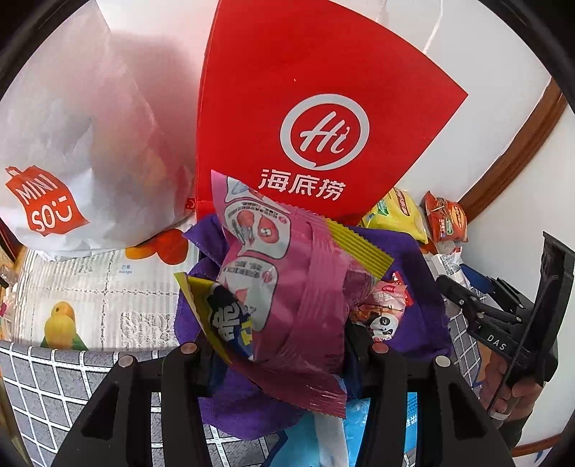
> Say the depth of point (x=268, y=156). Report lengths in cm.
19.2
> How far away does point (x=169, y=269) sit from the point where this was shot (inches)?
8.9
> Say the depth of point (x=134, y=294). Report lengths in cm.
19.5
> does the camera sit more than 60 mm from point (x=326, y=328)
Yes
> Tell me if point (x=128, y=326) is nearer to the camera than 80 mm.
No
